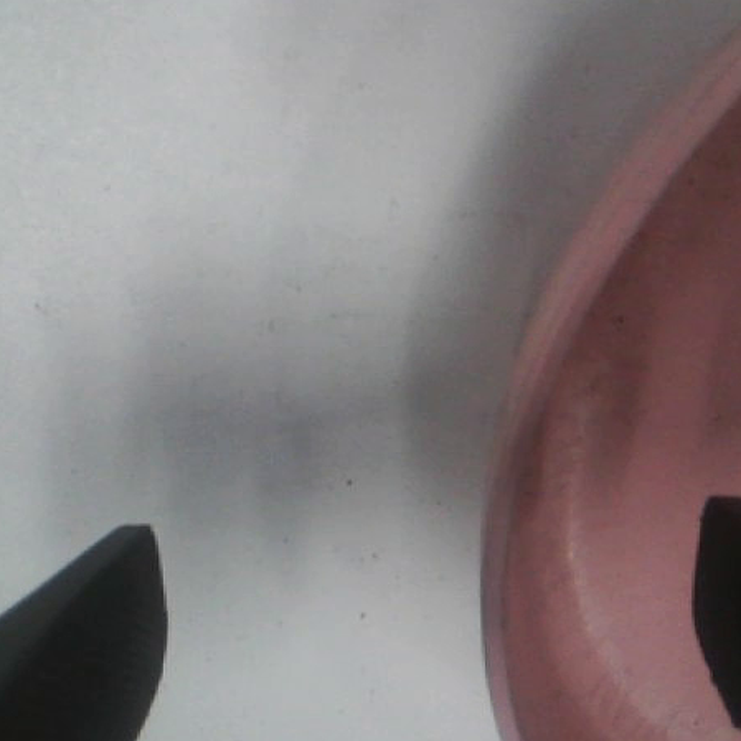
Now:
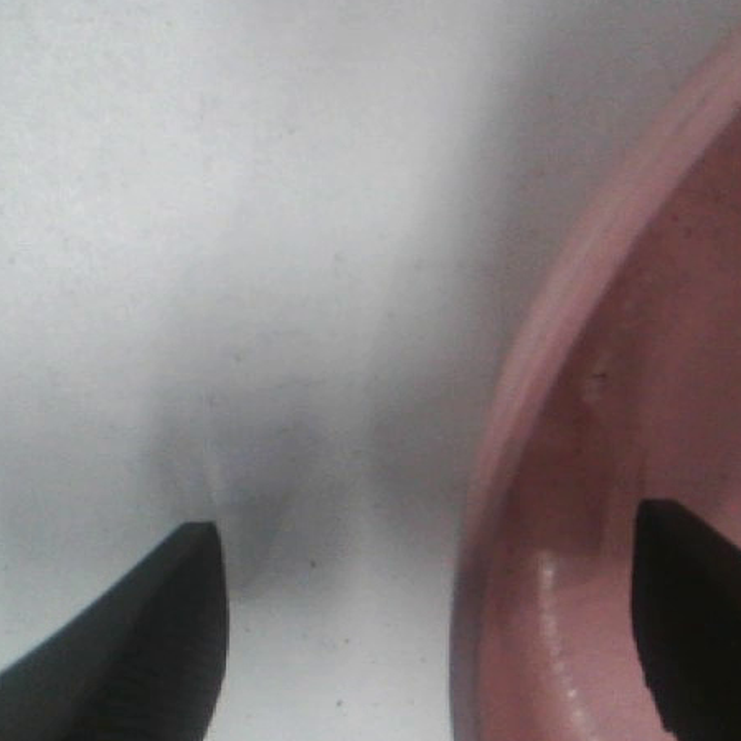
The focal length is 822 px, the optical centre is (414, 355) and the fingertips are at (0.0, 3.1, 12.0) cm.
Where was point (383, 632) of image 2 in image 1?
[408, 550]
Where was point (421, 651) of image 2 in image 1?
[442, 569]
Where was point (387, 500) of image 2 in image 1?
[418, 429]
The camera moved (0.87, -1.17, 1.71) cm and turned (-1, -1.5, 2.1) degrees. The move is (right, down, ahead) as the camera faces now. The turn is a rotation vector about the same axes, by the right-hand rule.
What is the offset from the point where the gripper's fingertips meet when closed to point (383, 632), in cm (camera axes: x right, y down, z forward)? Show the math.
In image 1: (408, 550)
Lens distortion: small
With the camera's turn undone = (408, 550) rotated by (1, 1.5, -2.1) degrees = (436, 535)
Disparity in y = 535 − 632 = -97 px
Pixels from centre = 535 − 355 = 180 px
Depth = (focal length × move down − pixels from centre × move ahead) / disparity = (822 × (-1.17) − 180 × 1.71) / (-97) = (-961.74 − 307.8) / (-97) = -1269.54 / (-97) = 13.1 cm
Right of the camera = (x − centre x) × depth / focal length = (383 − 414) × 13.1 / 822 = -0.5 cm
Down from the camera = (y − centre y) × depth / focal length = (632 − 355) × 13.1 / 822 = 4.4 cm
From the fingertips = (right, down, depth) − fingertips = (-0.5, 4.4, 13.1) − (0.0, 3.1, 12.0) = (-0.5, 1.3, 1.1) cm
Between the fingers? maybe
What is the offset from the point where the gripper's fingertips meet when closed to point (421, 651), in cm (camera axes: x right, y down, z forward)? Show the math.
In image 1: (442, 569)
Lens distortion: small
With the camera's turn undone = (442, 569) rotated by (1, 1.5, -2.1) degrees = (471, 552)
Disparity in y = 552 − 651 = -99 px
Pixels from centre = 552 − 355 = 197 px
Depth = (focal length × move down − pixels from centre × move ahead) / disparity = (822 × (-1.17) − 197 × 1.71) / (-99) = (-961.74 − 336.87) / (-99) = -1298.61 / (-99) = 13.1 cm
Right of the camera = (x − centre x) × depth / focal length = (421 − 414) × 13.1 / 822 = 0.1 cm
Down from the camera = (y − centre y) × depth / focal length = (651 − 355) × 13.1 / 822 = 4.7 cm
From the fingertips = (right, down, depth) − fingertips = (0.1, 4.7, 13.1) − (0.0, 3.1, 12.0) = (0.1, 1.6, 1.1) cm
Between the fingers? no
